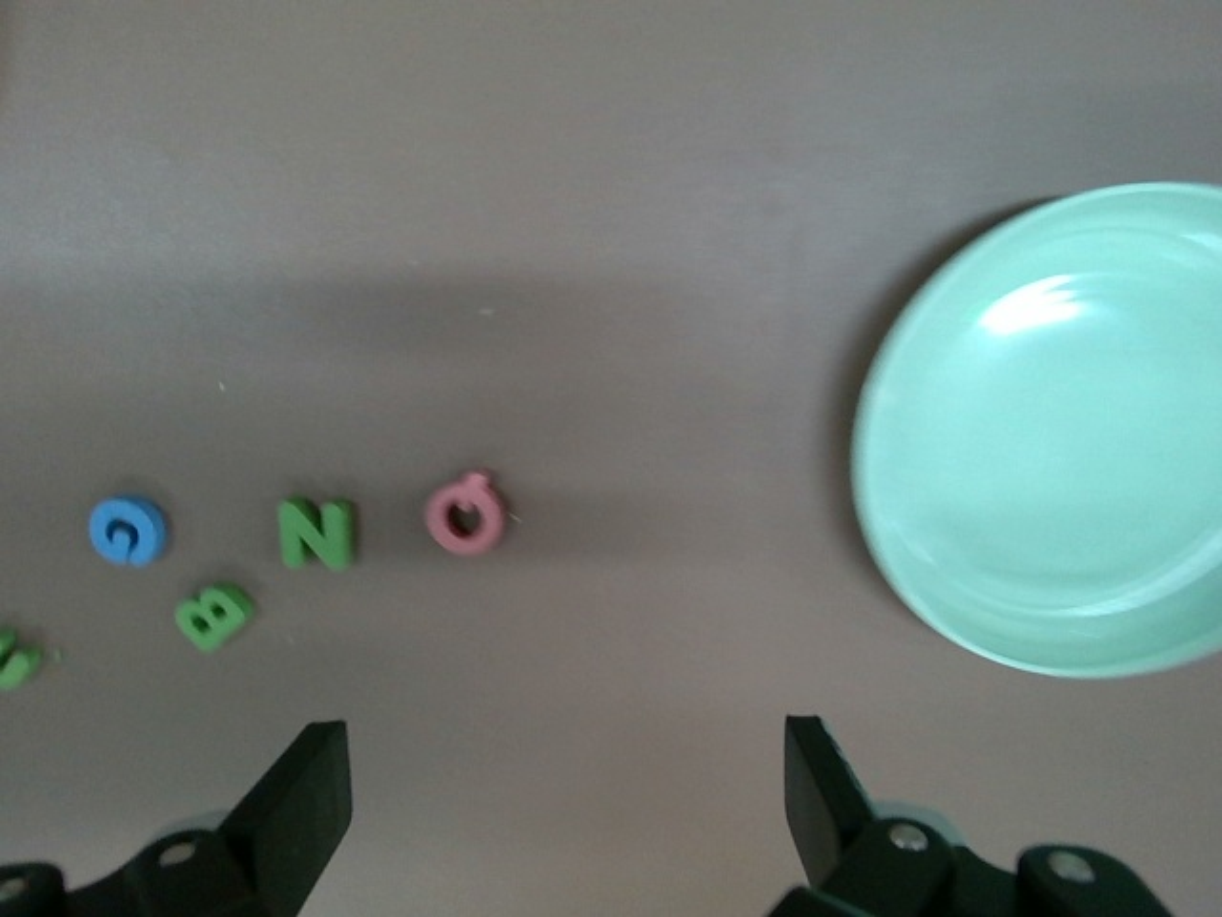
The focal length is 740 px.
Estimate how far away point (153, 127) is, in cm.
30.1
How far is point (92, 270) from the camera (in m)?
0.32
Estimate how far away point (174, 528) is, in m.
0.34
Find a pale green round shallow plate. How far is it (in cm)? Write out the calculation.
Position in the image: (1037, 438)
Opposite edges: (1037, 209), (1037, 671)
Span in the image = 671 - 209 = 462 px
Physical span ~ 19.0 cm
Distance from the camera = focal length * physical span / span in the image = 740 * 19.0 / 462 = 30.4 cm
